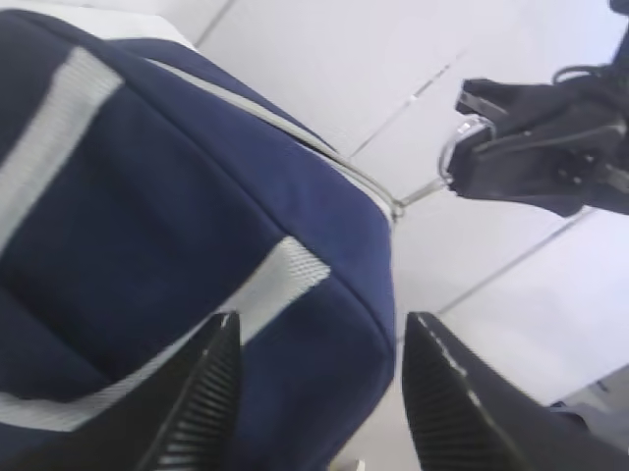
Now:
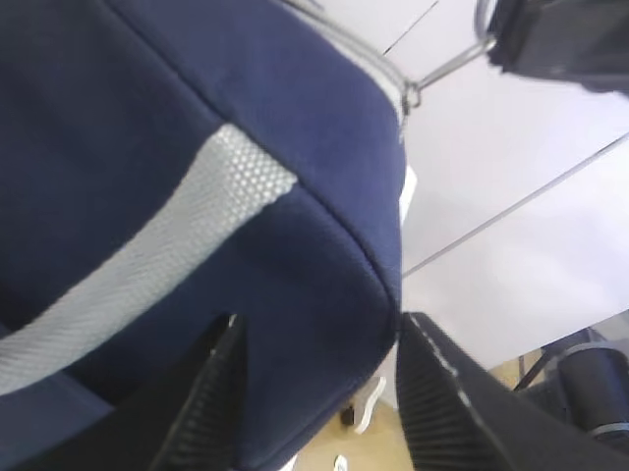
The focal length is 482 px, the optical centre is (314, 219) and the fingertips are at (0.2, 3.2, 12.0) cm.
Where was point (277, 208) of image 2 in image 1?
[318, 289]
